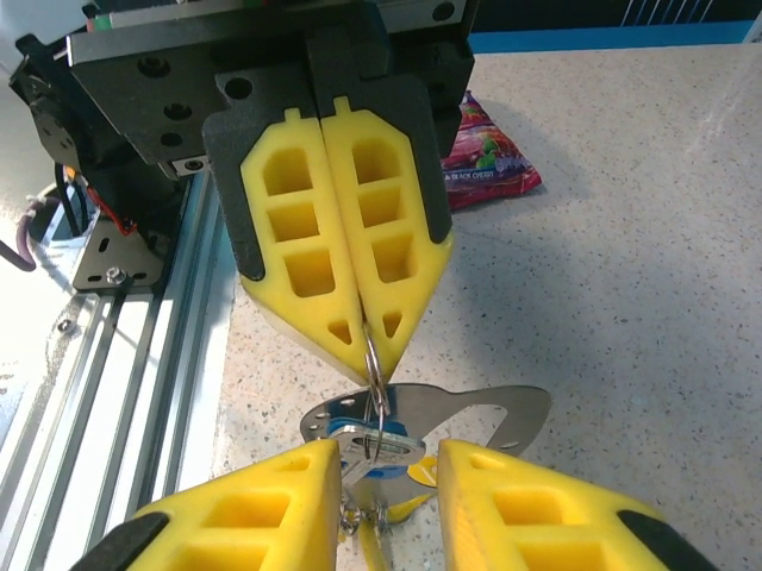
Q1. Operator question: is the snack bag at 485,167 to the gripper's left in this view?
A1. no

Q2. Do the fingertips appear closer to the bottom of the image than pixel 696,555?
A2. No.

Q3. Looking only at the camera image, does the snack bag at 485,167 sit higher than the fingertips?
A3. Yes.

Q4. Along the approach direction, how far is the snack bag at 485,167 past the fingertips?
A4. Still 34.6 cm.

